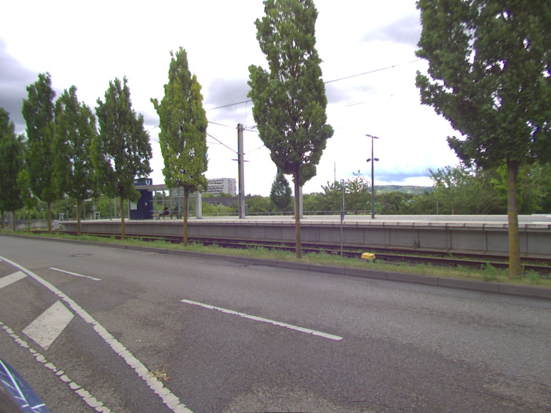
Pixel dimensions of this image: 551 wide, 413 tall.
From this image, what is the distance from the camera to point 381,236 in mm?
14770

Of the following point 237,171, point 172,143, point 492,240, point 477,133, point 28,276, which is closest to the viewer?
point 477,133

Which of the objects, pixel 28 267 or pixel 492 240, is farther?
pixel 492 240

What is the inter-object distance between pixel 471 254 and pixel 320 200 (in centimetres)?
2531

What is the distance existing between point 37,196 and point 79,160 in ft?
20.0

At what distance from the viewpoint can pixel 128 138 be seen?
1716 centimetres

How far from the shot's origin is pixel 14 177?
104 ft

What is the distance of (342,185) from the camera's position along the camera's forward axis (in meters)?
31.9

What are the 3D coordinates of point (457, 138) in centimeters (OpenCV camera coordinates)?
(434, -157, 811)

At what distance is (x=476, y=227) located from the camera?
11.9 metres

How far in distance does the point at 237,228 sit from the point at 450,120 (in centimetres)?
1448

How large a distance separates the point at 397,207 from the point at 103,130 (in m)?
34.1

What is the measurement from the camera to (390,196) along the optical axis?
137ft

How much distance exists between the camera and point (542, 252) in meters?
11.2

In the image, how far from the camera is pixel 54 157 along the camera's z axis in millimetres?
24895

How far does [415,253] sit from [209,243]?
10.0 metres

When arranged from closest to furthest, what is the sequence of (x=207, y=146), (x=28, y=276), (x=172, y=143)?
(x=28, y=276), (x=172, y=143), (x=207, y=146)

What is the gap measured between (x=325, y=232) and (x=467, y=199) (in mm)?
16980

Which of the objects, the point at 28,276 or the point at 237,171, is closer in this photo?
the point at 28,276

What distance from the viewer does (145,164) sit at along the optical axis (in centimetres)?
1831

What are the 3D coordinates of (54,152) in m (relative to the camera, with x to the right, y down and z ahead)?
(-13.00, -3.10, 20.49)

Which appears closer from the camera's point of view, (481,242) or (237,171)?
(481,242)

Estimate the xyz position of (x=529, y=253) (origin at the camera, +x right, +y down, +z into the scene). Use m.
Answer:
(8.51, 1.52, 11.34)
